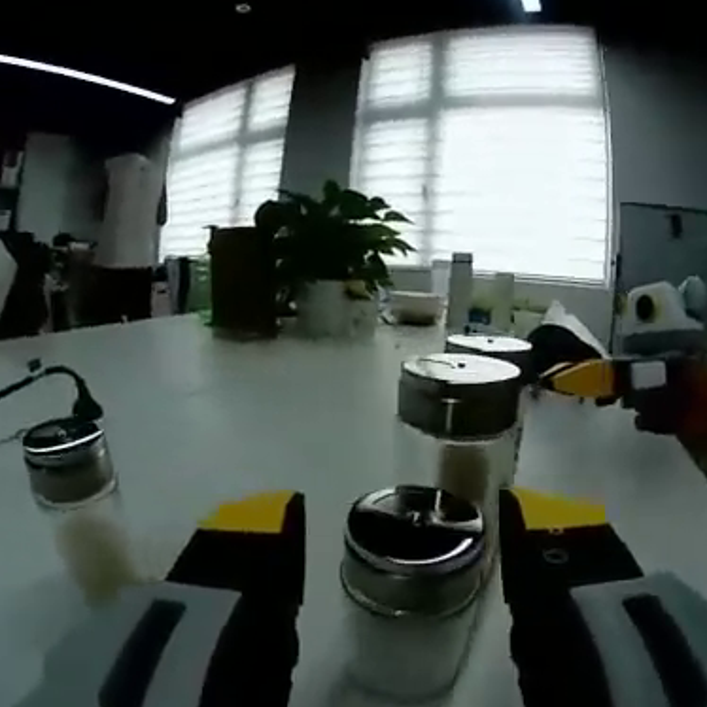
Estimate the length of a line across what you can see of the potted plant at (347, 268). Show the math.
Actual size ≈ 31.9 cm
Endpoints: (321, 195), (365, 316)
Size in pixels = √((365 − 321)² + (316 − 195)²) = 129 px
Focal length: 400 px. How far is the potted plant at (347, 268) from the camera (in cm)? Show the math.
Distance from the camera = focal length × actual size ÷ size in pixels = 400 × 31.9 ÷ 129 = 98.9 cm
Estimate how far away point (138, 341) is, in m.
0.704
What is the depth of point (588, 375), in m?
0.286
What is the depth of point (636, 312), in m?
0.339
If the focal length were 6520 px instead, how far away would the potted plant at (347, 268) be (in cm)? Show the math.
Distance from the camera = focal length × actual size ÷ size in pixels = 6520 × 31.9 ÷ 129 = 1612.3 cm
